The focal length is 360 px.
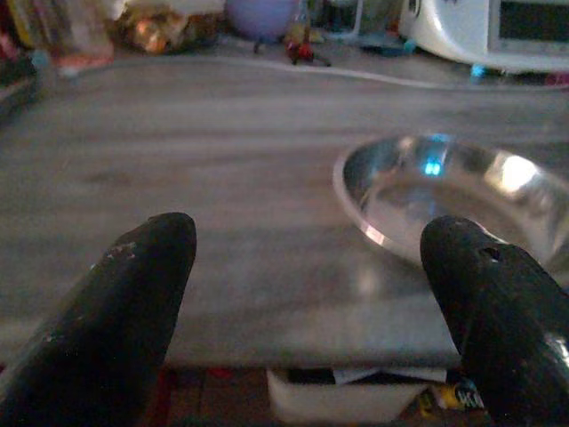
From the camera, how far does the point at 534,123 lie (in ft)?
1.177

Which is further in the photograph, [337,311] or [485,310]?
[337,311]

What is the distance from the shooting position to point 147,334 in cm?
7.1

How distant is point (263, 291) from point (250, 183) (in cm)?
9.2

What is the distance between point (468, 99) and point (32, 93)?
0.448 meters

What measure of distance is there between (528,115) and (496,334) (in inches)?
15.44

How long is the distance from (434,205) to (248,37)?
0.428m

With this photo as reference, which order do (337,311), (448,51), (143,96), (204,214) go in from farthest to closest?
1. (448,51)
2. (143,96)
3. (204,214)
4. (337,311)

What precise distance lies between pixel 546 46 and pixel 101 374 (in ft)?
1.891

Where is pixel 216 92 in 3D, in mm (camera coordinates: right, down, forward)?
(-73, -123, 375)

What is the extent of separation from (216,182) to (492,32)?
42.3 centimetres

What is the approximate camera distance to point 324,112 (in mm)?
345

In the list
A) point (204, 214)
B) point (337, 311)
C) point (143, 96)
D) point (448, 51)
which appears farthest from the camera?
point (448, 51)

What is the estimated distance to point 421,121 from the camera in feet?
1.124

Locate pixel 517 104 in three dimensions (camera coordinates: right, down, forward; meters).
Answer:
(0.255, -0.118, 0.399)

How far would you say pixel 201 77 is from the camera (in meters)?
0.407

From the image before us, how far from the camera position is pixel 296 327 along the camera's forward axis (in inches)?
6.11

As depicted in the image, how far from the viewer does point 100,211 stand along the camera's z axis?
0.210 meters

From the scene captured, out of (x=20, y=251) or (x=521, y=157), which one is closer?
(x=20, y=251)

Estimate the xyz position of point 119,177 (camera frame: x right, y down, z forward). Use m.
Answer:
(-0.111, -0.023, 0.240)

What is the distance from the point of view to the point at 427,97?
1.301 feet

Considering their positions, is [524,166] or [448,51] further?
[448,51]

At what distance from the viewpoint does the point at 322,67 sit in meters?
0.463
